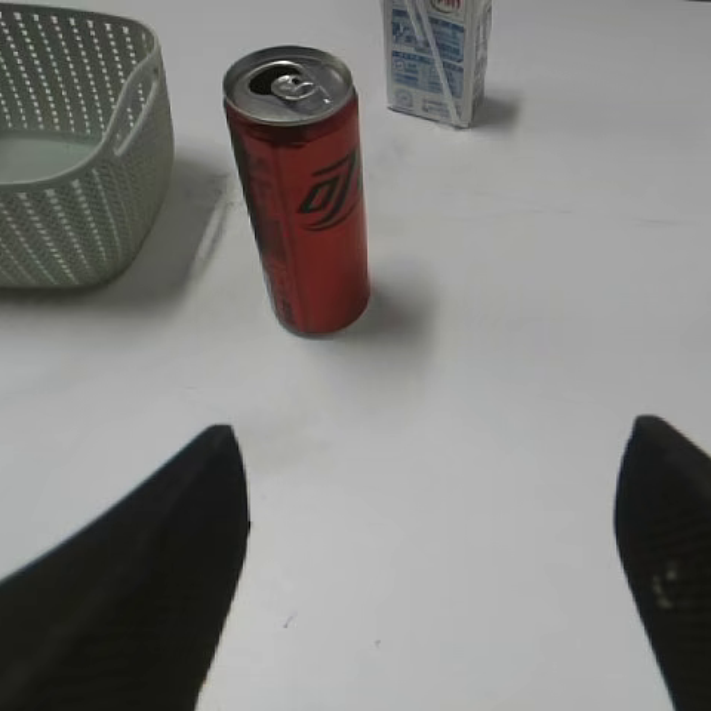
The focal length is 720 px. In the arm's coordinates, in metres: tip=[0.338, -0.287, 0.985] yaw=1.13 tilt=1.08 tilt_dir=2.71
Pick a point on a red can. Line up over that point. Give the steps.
Red can: pixel (289, 97)
Going straight down, the gripper lands at: (444, 702)
Gap right in the image: about -0.055 m
Gap up in the image: about 0.195 m
Image right, in the arm's axes = (cos(yaw), sin(yaw)) = (cos(1.13), sin(1.13)) = (0.427, 0.904)
Image up, in the arm's axes = (-sin(yaw), cos(yaw)) = (-0.904, 0.427)
Move = gap right * image right + gap up * image up = -0.055 * (0.427, 0.904) + 0.195 * (-0.904, 0.427) = (-0.200, 0.034) m
New position = tip + move = (0.338, -0.287) + (-0.200, 0.034) = (0.138, -0.253) m
Distance to move = sqrt((-0.200)^2 + 0.034^2) = 0.203 m
Lined up before moving (within 0.02 m)? 0.203 >= 0.02, so no
